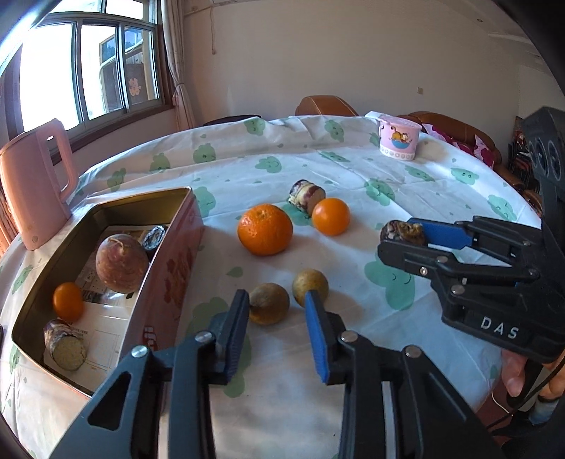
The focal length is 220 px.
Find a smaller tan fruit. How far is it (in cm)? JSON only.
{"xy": [309, 279], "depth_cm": 13.7}
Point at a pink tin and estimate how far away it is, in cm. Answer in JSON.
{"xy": [399, 134], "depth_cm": 35.1}
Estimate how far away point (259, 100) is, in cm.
207.2
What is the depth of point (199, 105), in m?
2.057
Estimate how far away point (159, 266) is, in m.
0.124
